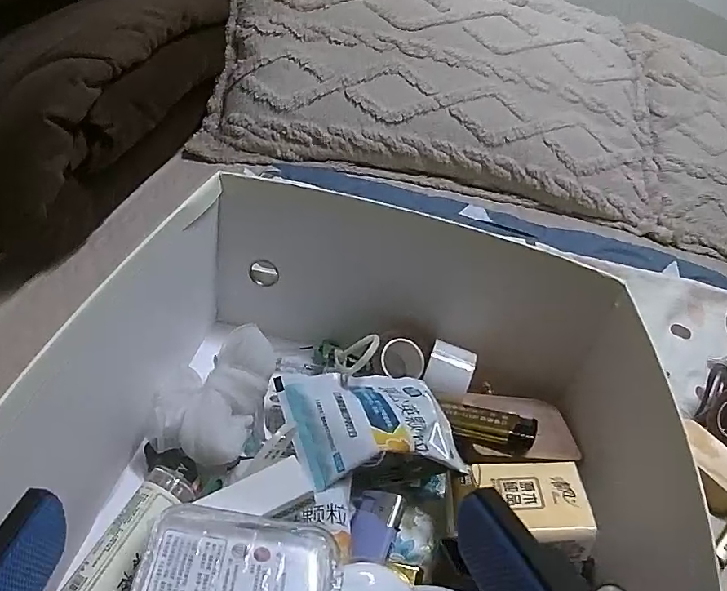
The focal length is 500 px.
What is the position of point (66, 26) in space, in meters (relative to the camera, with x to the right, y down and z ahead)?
(-0.268, -0.276, 0.377)

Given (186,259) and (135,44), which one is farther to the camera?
(135,44)

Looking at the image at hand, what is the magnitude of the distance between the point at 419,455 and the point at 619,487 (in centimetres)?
11.4

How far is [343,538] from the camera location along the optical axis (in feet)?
0.666

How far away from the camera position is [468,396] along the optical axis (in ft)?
1.052

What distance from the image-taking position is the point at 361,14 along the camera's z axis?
24.38 inches

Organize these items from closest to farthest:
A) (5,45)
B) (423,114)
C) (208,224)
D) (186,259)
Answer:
1. (186,259)
2. (208,224)
3. (5,45)
4. (423,114)

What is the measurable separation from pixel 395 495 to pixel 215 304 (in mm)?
186

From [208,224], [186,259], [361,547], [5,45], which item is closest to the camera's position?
[361,547]

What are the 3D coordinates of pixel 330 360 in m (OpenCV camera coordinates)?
(-0.021, 0.041, 0.319)

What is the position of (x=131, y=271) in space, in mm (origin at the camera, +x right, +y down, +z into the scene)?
(-102, -12, 206)

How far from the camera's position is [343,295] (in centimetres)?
32.6

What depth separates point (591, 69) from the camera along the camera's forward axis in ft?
2.172

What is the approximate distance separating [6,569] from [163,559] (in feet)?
0.340

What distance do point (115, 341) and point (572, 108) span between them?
681 mm

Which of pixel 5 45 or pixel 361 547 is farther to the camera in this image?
pixel 5 45

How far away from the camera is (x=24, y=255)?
14.46 inches

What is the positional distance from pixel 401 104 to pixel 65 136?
1.378ft

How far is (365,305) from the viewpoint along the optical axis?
0.327 metres

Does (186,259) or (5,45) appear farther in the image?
(5,45)

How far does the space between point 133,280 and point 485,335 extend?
218mm

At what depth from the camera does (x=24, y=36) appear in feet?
1.212

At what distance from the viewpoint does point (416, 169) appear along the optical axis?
0.645 meters
